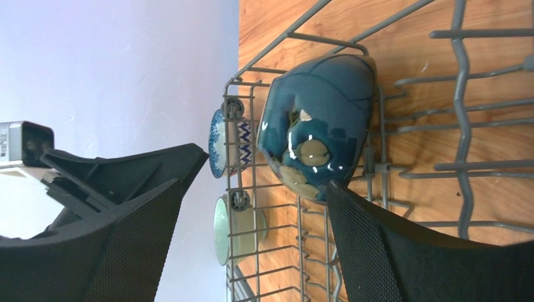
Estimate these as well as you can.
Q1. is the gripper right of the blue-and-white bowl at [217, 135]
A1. Yes.

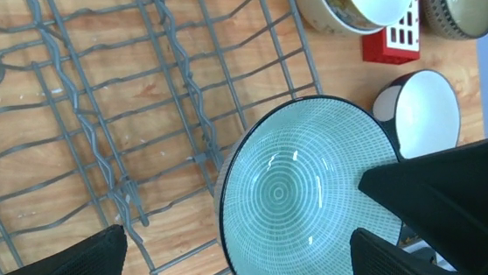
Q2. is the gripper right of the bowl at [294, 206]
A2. No.

